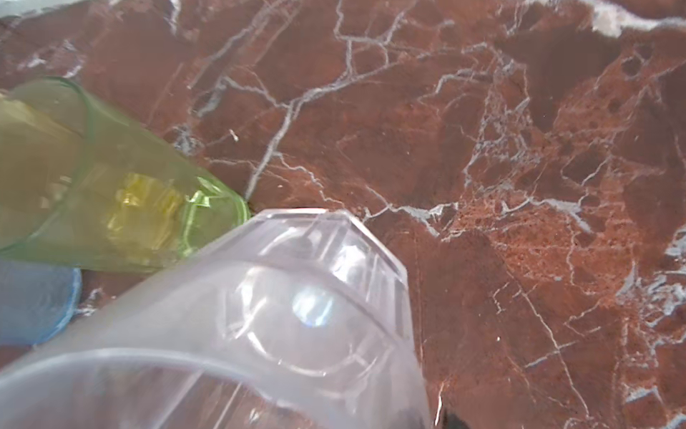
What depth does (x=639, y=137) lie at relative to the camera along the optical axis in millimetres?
250

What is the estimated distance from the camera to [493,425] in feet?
0.84

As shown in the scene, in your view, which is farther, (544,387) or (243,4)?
(243,4)

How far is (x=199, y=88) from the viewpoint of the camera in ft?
1.38

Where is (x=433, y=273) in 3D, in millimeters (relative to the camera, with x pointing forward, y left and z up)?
(289, -56, -32)

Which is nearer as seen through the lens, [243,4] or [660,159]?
[660,159]

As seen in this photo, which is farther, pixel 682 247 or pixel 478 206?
pixel 478 206

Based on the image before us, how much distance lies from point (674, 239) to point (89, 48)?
52.4 centimetres

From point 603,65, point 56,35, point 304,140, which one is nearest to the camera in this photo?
point 603,65

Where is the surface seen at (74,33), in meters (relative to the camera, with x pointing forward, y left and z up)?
(0.524, 0.264, 0.175)

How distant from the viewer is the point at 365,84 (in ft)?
1.14

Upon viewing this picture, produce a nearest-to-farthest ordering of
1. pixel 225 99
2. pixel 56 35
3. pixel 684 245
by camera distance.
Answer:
pixel 684 245, pixel 225 99, pixel 56 35

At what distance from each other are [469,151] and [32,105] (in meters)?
0.24

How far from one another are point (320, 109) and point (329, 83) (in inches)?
0.79

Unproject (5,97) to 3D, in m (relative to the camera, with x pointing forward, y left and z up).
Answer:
(0.276, 0.170, 0.058)

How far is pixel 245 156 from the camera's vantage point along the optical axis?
0.38 m

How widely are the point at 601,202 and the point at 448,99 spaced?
0.12 m

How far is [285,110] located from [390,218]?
0.12 m

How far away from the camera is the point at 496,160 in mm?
287

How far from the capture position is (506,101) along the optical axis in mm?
293

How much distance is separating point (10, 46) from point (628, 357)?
25.34 inches

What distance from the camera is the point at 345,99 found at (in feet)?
1.15

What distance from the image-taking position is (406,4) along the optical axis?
1.137 feet
